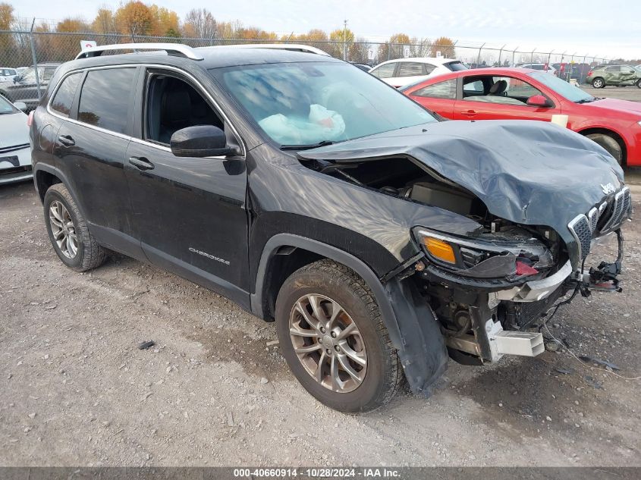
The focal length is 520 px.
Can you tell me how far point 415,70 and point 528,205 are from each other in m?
12.0

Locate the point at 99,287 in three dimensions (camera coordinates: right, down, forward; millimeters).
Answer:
(-1935, 412, 4527)

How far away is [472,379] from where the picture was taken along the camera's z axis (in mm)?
3172

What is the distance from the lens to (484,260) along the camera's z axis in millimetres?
2199

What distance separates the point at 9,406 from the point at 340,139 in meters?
2.49

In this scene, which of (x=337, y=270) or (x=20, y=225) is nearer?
(x=337, y=270)

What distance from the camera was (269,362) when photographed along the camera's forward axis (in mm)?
3375

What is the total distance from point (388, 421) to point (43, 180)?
392 cm

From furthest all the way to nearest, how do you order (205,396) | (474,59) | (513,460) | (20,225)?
(474,59) > (20,225) > (205,396) > (513,460)

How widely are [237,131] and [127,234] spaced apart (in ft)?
4.86

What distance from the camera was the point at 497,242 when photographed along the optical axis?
7.37 ft

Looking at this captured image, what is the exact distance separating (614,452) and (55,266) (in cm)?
478

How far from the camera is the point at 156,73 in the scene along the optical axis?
3.52 metres

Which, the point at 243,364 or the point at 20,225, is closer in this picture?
the point at 243,364

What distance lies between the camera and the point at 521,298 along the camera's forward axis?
7.50 ft

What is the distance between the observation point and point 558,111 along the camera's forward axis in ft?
24.9

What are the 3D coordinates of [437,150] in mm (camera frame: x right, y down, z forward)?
(571, -438, 2525)

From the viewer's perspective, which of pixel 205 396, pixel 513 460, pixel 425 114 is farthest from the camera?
pixel 425 114

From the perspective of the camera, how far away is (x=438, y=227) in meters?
2.28

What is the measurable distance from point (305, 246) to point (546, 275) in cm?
116

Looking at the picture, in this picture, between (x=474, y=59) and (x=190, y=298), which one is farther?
(x=474, y=59)

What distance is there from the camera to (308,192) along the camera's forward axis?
8.71 feet

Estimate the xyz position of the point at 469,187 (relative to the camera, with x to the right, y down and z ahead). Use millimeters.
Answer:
(670, -236, 2328)
